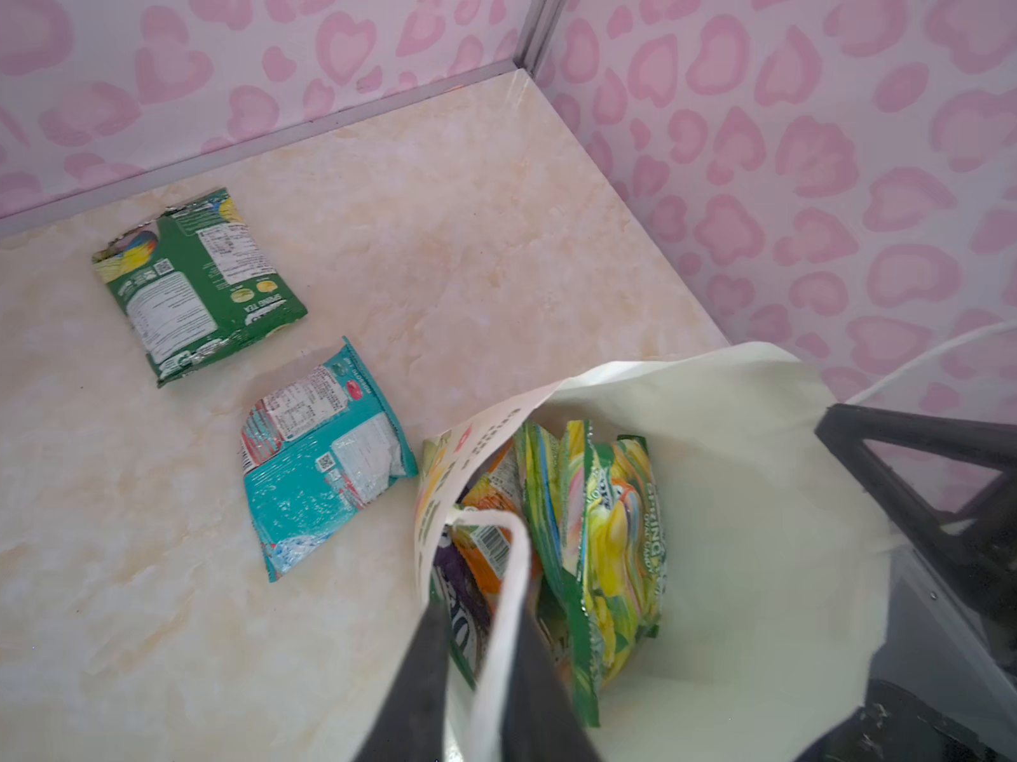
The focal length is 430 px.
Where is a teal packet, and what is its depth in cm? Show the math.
Pixel: (327, 453)
Edges: (263, 397), (352, 517)
Apparent size = sqrt((352 - 263)**2 + (517 - 397)**2) = 149 px
Physical size ~ 11.8 cm
Depth = focal length * physical size / apparent size = 430 * 11.8 / 149 = 34.1 cm
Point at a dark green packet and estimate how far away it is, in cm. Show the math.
Pixel: (204, 297)
Edges: (161, 215), (235, 352)
Apparent size = sqrt((235 - 161)**2 + (352 - 215)**2) = 156 px
Physical size ~ 13.7 cm
Depth = focal length * physical size / apparent size = 430 * 13.7 / 156 = 37.8 cm
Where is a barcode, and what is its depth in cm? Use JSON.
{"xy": [492, 543], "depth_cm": 27.4}
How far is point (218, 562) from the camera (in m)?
0.343
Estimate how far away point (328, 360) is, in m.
0.416
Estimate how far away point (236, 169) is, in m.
0.452
